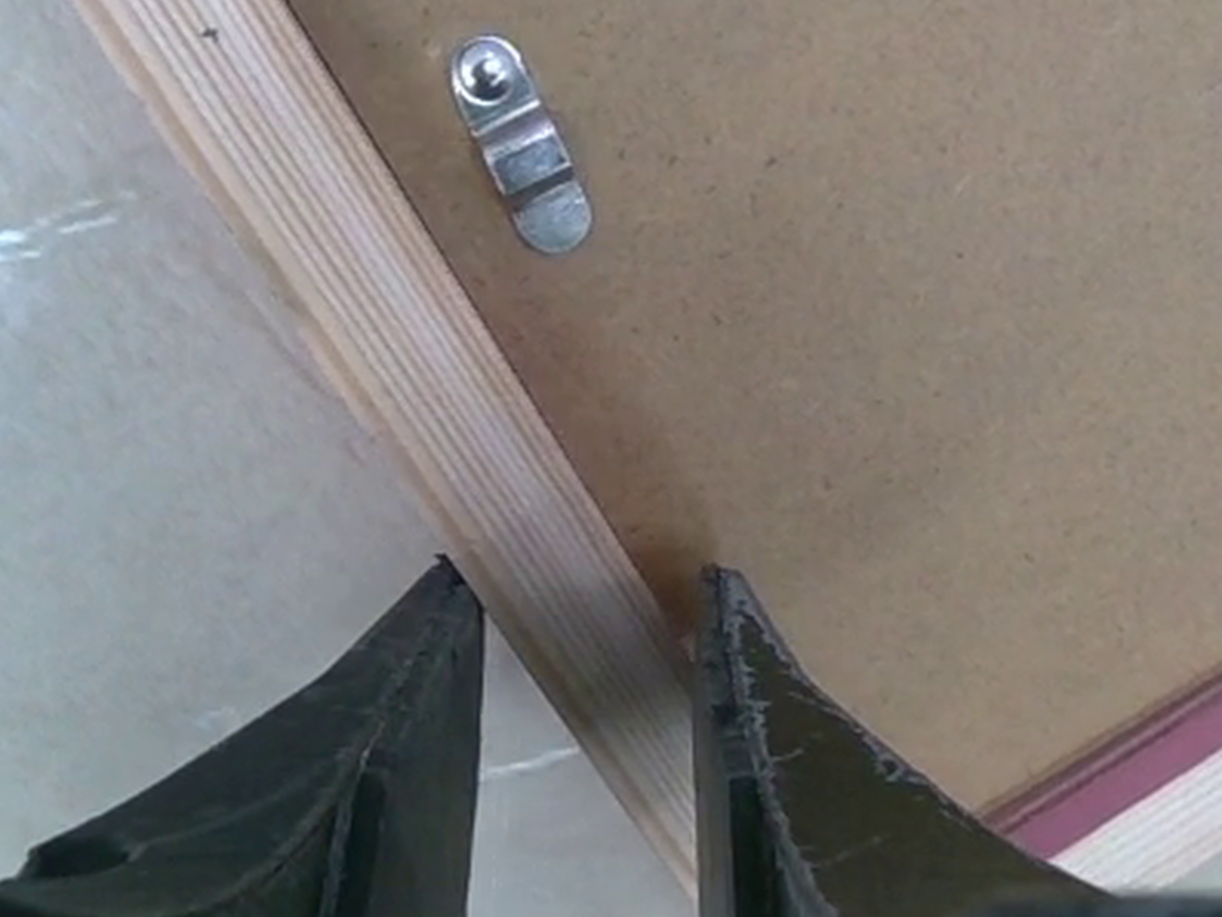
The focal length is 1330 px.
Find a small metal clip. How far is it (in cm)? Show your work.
Position in the image: (490, 78)
Endpoints: (471, 45), (569, 247)
Size in the image = √((569 − 471)² + (247 − 45)²) = 225 px
True size ≈ 2.3 cm
Distance = focal length × true size / size in the image = 1330 × 2.3 / 225 = 13.6 cm
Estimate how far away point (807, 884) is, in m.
0.067
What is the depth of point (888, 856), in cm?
7.3
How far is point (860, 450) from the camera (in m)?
0.158
